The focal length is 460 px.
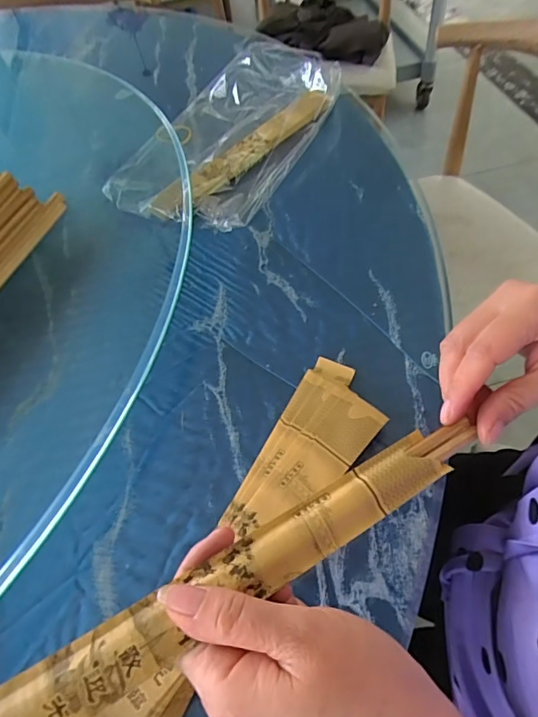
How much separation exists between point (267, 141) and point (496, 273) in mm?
486

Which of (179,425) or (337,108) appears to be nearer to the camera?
(179,425)

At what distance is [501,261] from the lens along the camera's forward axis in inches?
30.82

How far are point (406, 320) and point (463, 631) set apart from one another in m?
0.26

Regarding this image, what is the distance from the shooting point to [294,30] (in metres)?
1.24

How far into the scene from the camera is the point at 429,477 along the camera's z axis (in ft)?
0.76

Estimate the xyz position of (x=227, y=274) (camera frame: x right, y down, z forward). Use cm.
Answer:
(-3.7, -7.8, 42.4)

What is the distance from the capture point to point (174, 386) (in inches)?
14.45

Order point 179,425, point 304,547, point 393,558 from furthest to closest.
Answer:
point 179,425
point 393,558
point 304,547

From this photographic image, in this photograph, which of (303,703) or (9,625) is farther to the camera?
(9,625)

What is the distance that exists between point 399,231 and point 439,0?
1.70 metres

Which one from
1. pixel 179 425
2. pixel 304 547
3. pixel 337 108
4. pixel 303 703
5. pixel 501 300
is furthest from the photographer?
pixel 337 108

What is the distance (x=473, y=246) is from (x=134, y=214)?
611mm

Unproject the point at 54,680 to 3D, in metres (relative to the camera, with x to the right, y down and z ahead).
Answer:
(-0.083, 0.125, 0.184)

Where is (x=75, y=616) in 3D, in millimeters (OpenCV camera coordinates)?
(-117, 156, 287)

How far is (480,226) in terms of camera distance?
0.84m

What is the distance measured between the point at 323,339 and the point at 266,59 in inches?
15.29

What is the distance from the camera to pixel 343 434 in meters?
0.31

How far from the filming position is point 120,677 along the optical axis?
0.18m

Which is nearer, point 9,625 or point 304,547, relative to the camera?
point 304,547

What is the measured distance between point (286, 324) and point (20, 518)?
0.24 metres

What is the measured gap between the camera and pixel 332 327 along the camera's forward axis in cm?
37.5

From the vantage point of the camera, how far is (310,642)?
0.18m
